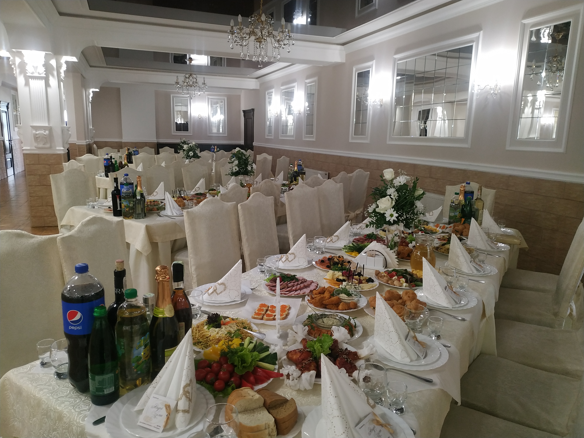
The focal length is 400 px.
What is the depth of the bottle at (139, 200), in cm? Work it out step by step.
Endpoints: (139, 175), (139, 219)
Actual span: about 34.4 cm
Span in the image = 219 - 175 = 44 px
Distance from the camera = focal length * actual span / span in the image = 400 * 34.4 / 44 = 312.7 cm
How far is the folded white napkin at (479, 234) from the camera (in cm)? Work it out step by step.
Endpoints: (471, 218), (496, 248)
Actual span: about 24.0 cm
Span in the image = sqrt((496 - 471)^2 + (248 - 218)^2) = 39 px
Distance from the camera = focal length * actual span / span in the image = 400 * 24.0 / 39 = 246.2 cm
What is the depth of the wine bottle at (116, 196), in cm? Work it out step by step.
Endpoints: (115, 176), (117, 216)
Actual span: about 32.2 cm
Span in the image = sqrt((117 - 115)^2 + (216 - 176)^2) = 40 px
Distance from the camera = focal length * actual span / span in the image = 400 * 32.2 / 40 = 322.0 cm
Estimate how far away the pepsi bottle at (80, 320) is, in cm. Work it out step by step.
Endpoints: (82, 263), (82, 392)
Actual span: about 34.4 cm
Span in the image = 392 - 263 = 129 px
Distance from the camera = focal length * actual span / span in the image = 400 * 34.4 / 129 = 106.7 cm
